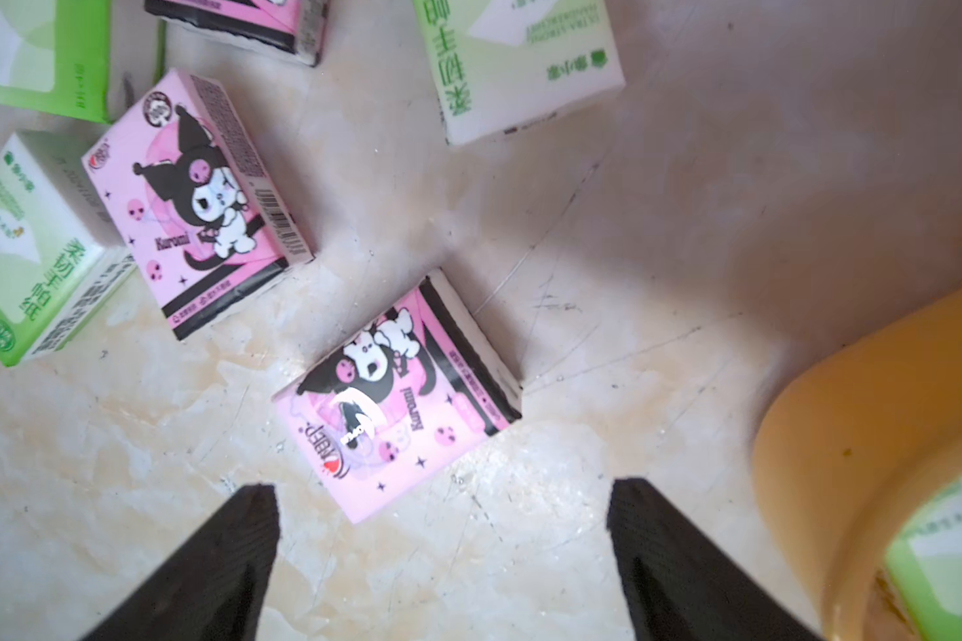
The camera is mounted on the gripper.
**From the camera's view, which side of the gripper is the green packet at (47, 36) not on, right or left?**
right

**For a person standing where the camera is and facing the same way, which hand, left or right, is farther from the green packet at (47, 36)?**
right

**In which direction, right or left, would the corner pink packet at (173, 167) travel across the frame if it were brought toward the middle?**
right

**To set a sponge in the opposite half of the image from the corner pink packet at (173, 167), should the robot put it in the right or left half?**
right

